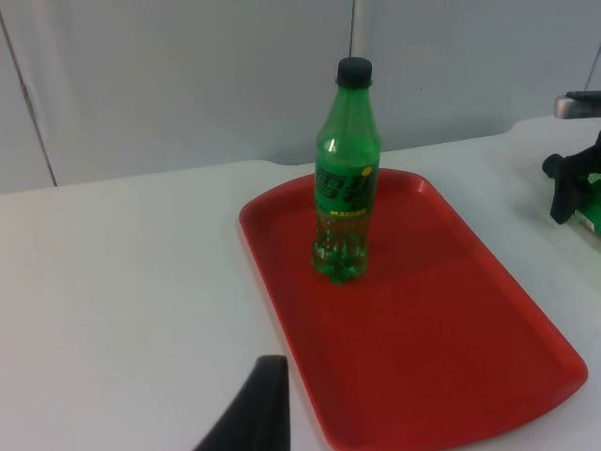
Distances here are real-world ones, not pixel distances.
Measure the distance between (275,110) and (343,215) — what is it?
0.874 ft

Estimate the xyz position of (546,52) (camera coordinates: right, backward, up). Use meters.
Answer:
(0.346, -0.832, 0.263)

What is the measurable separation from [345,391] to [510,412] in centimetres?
14.3

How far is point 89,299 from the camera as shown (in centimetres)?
60.1

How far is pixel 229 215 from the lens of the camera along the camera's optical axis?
2.334 ft

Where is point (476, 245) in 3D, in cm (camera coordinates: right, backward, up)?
(19.8, -66.3, -1.1)

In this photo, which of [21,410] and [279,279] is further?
[279,279]

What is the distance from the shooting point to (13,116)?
671 millimetres

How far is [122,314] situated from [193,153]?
270mm

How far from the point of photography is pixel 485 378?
0.534 m

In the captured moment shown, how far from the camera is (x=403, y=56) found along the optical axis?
768 millimetres

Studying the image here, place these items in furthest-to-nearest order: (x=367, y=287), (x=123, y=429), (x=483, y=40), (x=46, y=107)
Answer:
(x=483, y=40) > (x=46, y=107) > (x=367, y=287) > (x=123, y=429)

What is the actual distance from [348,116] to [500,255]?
0.277 meters

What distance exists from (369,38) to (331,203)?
0.962ft

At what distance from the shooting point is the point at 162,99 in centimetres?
71.0

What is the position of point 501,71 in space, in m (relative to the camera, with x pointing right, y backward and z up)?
(0.283, -0.832, 0.235)

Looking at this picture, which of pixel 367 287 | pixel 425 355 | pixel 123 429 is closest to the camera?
pixel 123 429

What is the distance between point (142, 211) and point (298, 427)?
13.84 inches

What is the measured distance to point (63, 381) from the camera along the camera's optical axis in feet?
1.719

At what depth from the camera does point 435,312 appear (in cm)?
59.4

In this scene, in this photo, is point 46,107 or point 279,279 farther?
point 46,107

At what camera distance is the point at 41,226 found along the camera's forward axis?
2.256ft

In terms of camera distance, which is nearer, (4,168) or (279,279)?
(279,279)
